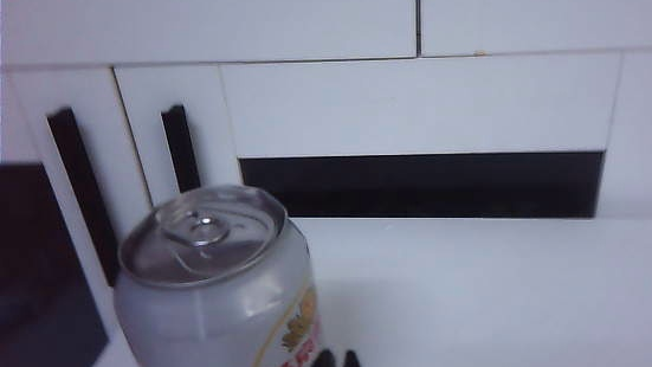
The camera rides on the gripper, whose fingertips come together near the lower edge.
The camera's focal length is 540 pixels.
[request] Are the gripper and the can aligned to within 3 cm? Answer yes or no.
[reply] No
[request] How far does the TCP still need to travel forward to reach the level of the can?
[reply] 4.6 cm
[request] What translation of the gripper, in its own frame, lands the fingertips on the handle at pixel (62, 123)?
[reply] 21.2 cm to the left; 9.0 cm down; 25.0 cm forward
